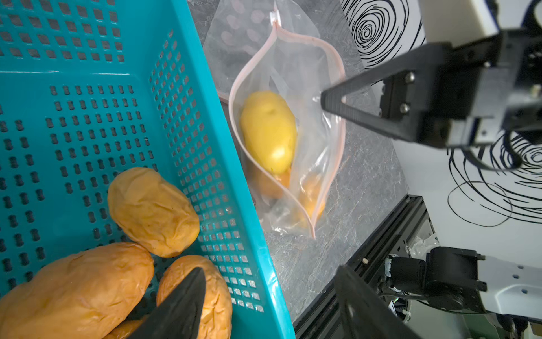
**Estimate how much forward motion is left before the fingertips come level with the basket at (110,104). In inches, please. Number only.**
6.0

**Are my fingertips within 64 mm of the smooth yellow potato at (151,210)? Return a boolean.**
false

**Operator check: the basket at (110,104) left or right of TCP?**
left

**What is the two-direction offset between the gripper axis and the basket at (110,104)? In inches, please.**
left: 6.8; up: 2.2

